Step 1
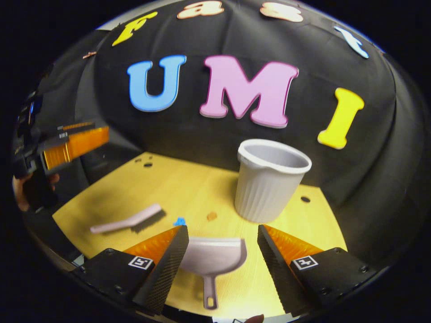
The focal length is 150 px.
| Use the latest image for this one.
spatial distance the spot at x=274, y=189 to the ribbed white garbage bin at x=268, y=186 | 0.022 m |
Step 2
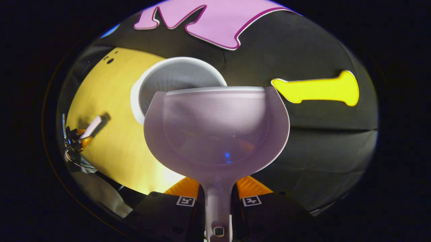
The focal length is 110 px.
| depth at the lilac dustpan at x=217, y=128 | 0.173 m |
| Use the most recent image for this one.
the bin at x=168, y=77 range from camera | 0.249 m |
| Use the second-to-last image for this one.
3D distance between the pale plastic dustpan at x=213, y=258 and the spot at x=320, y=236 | 0.361 m |
